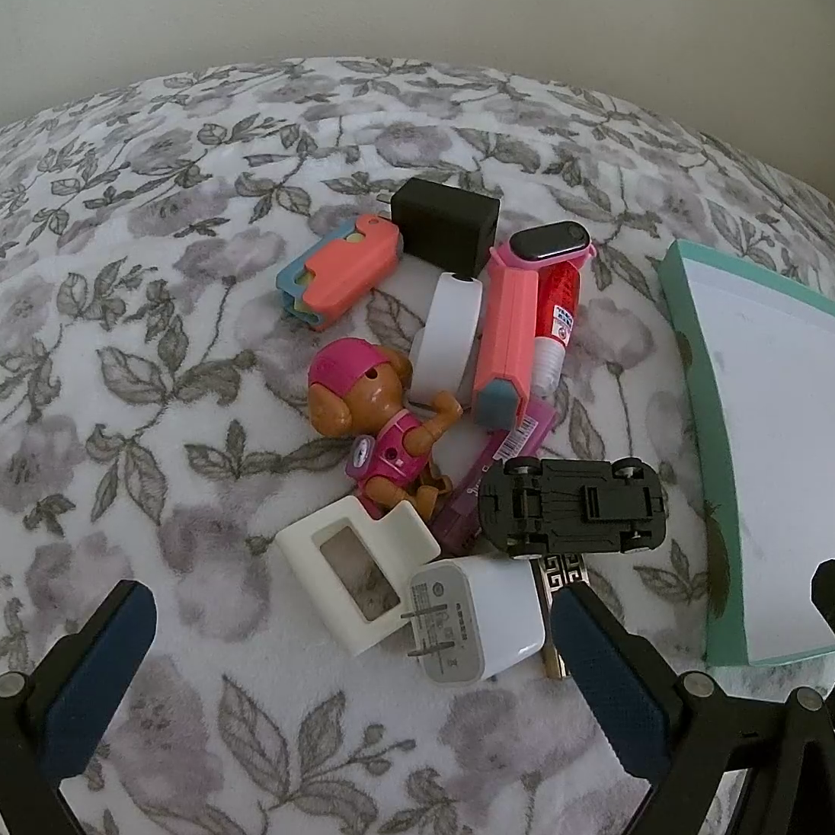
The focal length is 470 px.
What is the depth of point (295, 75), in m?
0.348
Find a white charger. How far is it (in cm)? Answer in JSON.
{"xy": [476, 613], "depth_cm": 13.8}
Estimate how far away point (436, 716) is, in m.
0.157
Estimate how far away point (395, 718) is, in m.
0.158
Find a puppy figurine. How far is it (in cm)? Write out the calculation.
Pixel: (358, 383)
Endpoints: (339, 340), (438, 497)
Size in the image = √((438 − 339)² + (497 − 340)²) = 186 px
Real size ≈ 7.1 cm
Depth = focal length × real size ÷ size in the image = 470 × 7.1 ÷ 186 = 17.9 cm
